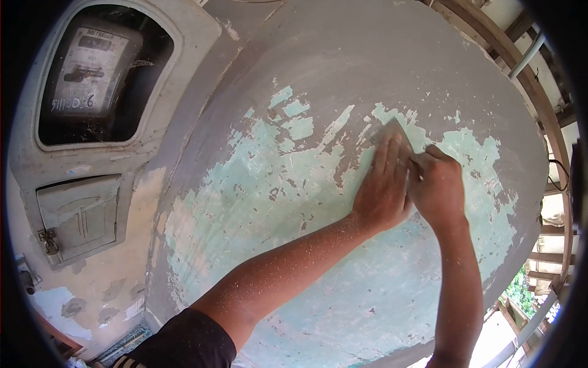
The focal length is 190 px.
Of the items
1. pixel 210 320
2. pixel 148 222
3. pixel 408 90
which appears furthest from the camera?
pixel 148 222

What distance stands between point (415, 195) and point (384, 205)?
0.217ft

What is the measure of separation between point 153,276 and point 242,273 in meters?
0.847

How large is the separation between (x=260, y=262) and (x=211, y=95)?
0.429 m

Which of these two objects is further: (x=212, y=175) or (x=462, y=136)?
(x=212, y=175)

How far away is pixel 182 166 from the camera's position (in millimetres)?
489

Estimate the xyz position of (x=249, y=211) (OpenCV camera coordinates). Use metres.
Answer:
(-0.109, 0.060, 0.435)

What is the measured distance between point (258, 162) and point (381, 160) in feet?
0.843

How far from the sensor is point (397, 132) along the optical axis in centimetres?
30.6

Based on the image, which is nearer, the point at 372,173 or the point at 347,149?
the point at 372,173

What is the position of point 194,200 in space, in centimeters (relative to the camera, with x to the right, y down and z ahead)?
(-29.1, 4.1, 49.0)

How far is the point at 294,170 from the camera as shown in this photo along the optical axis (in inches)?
15.36

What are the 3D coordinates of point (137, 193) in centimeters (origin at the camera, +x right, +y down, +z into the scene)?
(-45.0, 2.0, 39.7)

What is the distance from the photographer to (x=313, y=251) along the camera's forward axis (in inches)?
10.63

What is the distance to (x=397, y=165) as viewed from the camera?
0.942 ft

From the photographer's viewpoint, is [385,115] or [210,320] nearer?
[210,320]

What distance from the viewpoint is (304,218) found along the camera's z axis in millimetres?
395

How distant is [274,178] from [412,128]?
12.13 inches

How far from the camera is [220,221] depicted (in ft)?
1.538

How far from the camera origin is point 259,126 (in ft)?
1.323

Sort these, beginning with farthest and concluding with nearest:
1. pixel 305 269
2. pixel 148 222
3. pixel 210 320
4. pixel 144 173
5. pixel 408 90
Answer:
pixel 148 222
pixel 144 173
pixel 408 90
pixel 305 269
pixel 210 320

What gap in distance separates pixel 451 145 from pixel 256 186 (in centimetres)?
43.9

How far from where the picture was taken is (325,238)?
0.286 m
